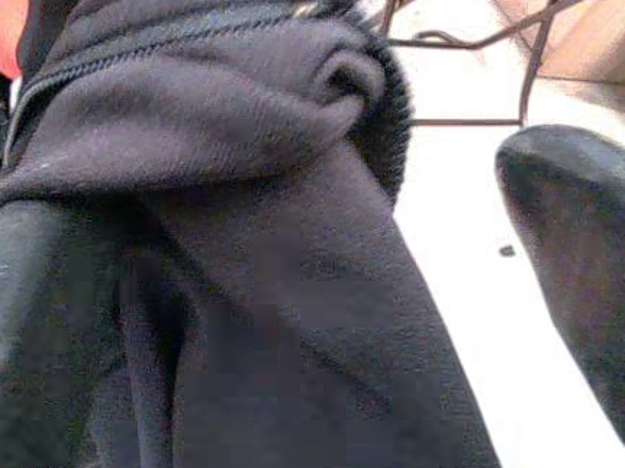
From the camera, how far is the spot at pixel x=187, y=338? -> 9.1 cm.
From the camera, how far is the spot at pixel x=99, y=84? -> 7.3 cm.
From the camera, how far is the spot at pixel x=277, y=157? -> 7.2 cm.
From the camera, how far is the spot at pixel x=596, y=362? -> 8.9 cm.
From the camera, how far is the spot at pixel x=412, y=325? -> 8.3 cm.
From the camera, how far is the spot at pixel x=315, y=257? -> 8.0 cm.
What's the depth of the spot at pixel x=215, y=410 in this frame? -> 9.8 cm.
